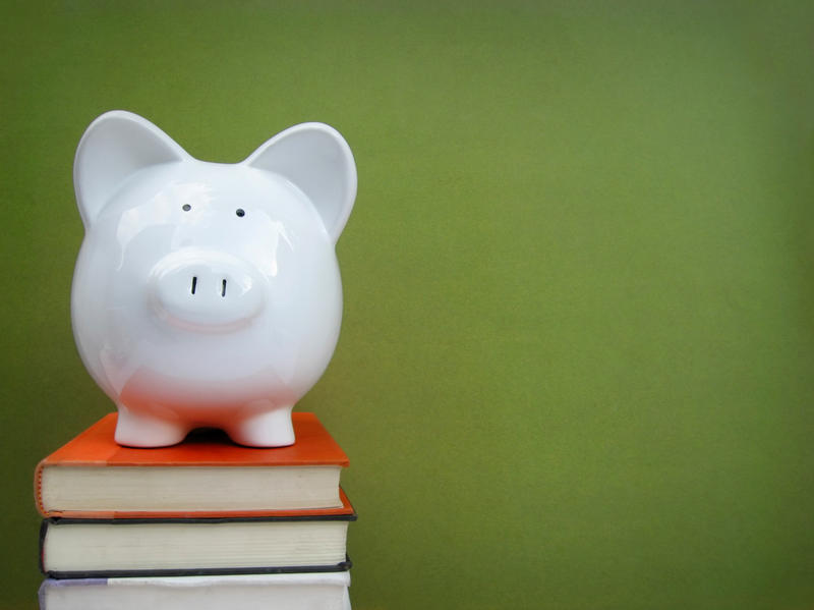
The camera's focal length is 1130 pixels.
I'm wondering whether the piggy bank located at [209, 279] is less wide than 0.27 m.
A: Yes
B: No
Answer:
A
